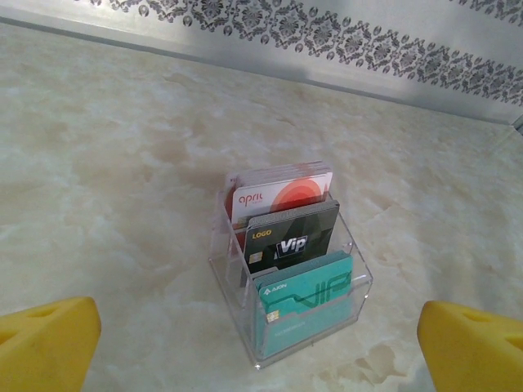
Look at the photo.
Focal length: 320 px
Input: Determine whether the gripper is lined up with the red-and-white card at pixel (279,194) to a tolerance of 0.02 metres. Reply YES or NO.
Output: NO
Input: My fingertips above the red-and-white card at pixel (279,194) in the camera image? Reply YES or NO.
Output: NO
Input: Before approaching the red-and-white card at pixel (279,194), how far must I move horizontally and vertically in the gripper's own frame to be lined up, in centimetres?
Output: right by 1.5 centimetres, down by 3.3 centimetres
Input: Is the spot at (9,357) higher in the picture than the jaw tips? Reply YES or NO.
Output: NO
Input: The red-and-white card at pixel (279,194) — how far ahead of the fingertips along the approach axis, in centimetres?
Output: 15.2 centimetres
